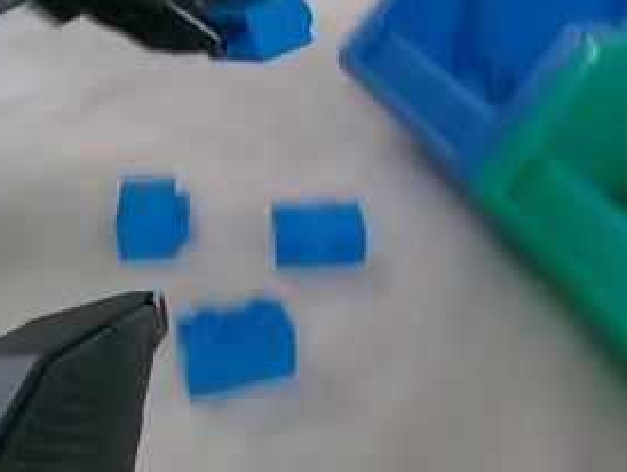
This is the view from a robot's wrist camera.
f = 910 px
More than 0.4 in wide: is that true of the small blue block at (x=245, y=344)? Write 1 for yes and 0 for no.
1
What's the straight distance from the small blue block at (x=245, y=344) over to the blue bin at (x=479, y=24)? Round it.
8 in.
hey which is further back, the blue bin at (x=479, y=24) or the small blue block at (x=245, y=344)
The blue bin.
